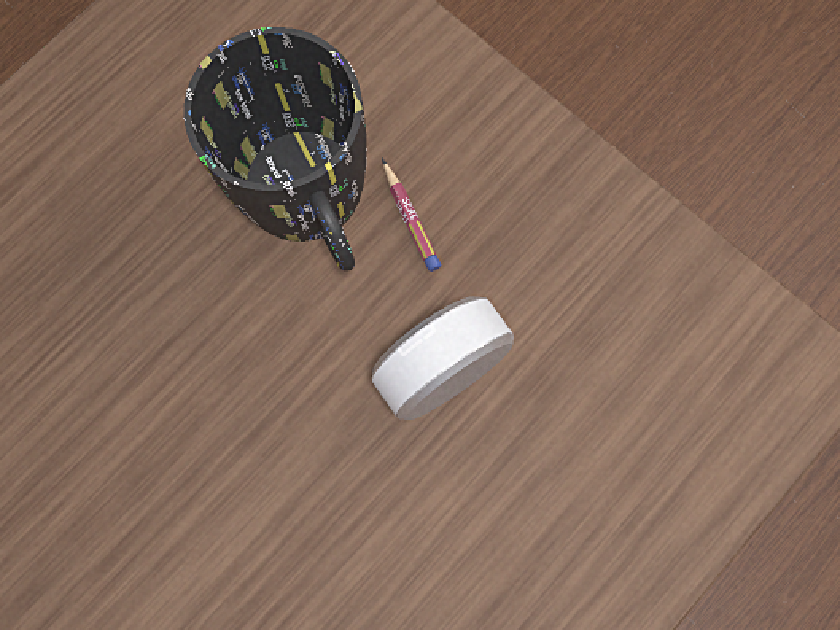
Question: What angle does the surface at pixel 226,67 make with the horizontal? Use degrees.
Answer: Approximately 89°

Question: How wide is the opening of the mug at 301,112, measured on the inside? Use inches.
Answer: Approximately 3.6 inches

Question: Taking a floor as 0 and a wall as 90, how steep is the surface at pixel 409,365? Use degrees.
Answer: Approximately 31°

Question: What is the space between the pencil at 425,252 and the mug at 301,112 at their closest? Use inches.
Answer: Approximately 0.6 inches

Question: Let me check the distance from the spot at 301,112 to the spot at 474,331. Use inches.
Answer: Approximately 8.1 inches

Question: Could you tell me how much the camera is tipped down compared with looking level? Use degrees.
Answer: Approximately 75°

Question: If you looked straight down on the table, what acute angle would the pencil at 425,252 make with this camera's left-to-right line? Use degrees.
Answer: Approximately 66°

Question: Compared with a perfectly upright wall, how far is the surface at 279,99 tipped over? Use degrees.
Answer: Approximately 6°

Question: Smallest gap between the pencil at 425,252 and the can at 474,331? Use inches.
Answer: Approximately 1.7 inches

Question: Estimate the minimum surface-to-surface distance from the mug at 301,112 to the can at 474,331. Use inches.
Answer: Approximately 2.3 inches

